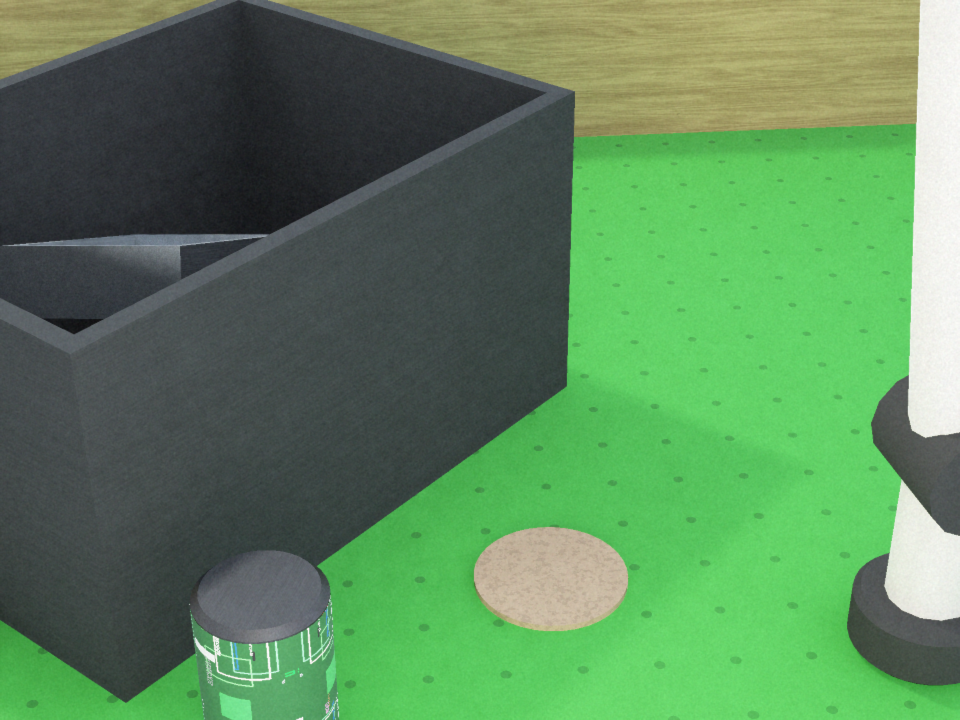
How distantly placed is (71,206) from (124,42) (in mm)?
116

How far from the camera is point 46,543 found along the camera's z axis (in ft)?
2.824

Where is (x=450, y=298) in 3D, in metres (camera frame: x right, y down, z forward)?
(-0.018, -0.037, 0.996)

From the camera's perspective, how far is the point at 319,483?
95.3 centimetres

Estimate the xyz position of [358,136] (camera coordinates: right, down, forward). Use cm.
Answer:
(-8.5, -15.7, 115.4)

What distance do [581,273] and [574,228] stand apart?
7.6cm

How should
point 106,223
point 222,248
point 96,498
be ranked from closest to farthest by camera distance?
point 96,498 → point 222,248 → point 106,223

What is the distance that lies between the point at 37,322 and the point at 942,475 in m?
0.449

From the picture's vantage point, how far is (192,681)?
894 millimetres

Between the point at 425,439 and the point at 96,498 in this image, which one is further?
the point at 425,439

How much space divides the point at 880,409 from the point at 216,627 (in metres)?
0.364

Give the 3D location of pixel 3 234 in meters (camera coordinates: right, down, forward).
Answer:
(-0.312, -0.082, 1.076)

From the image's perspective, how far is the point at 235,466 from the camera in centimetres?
88.7

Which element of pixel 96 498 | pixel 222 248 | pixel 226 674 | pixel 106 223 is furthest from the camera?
pixel 106 223

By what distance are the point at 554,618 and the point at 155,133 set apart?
1.523ft

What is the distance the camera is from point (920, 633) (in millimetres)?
873

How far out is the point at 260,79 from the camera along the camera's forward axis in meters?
1.195

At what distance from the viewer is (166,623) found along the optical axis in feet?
2.903

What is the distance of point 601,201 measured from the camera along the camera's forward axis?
1390 millimetres

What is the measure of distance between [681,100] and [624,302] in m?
0.322

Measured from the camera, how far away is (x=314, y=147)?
3.899 feet

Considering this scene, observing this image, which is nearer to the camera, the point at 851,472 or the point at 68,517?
the point at 68,517

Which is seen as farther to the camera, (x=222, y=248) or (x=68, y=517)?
(x=222, y=248)
